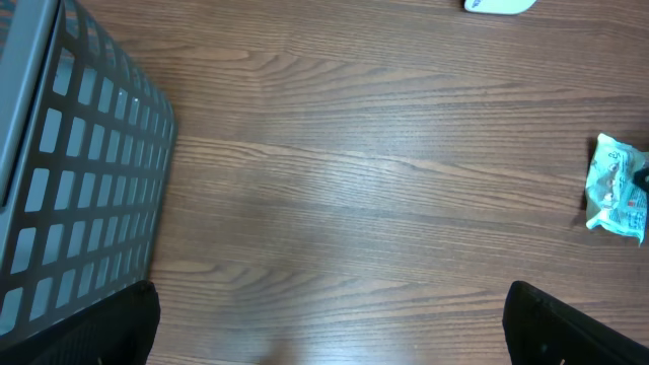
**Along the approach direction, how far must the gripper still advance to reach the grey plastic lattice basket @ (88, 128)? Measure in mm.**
Approx. 153 mm.

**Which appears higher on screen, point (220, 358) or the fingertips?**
The fingertips are higher in the shot.

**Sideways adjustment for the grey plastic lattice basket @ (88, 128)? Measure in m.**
Approximately 0.167 m to the left.

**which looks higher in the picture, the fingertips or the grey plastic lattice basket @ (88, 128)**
The grey plastic lattice basket @ (88, 128) is higher in the picture.

